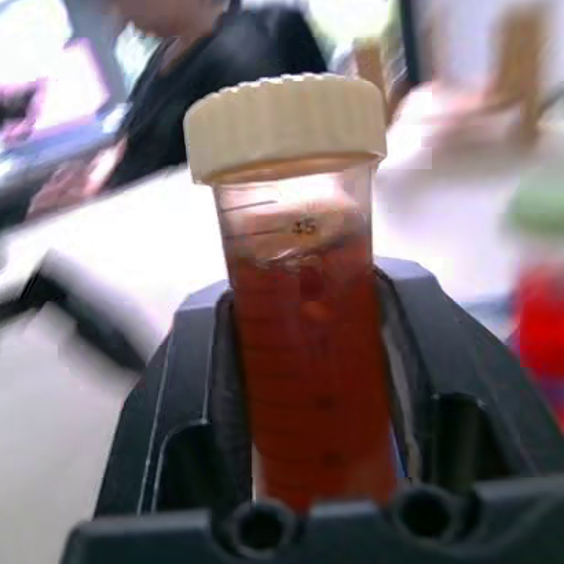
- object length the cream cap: 3.2cm
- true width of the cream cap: 1.2cm
